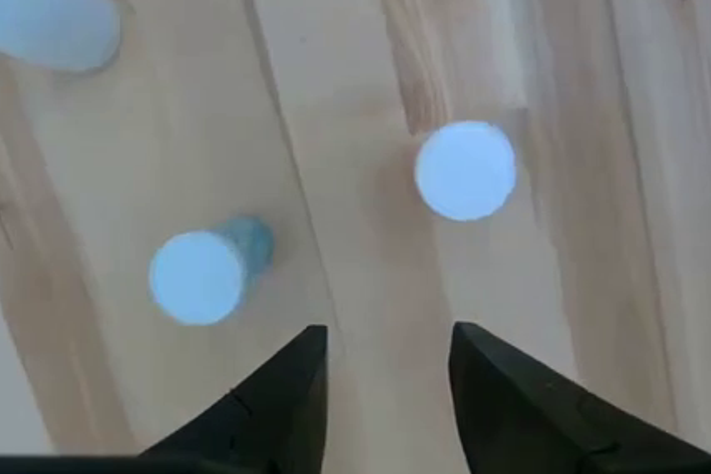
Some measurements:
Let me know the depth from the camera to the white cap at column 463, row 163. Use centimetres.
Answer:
14.3 cm
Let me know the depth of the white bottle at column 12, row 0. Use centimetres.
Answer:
14.8 cm
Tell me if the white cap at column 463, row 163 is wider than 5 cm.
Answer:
no
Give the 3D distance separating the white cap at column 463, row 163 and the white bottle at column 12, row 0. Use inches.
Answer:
5.2 in
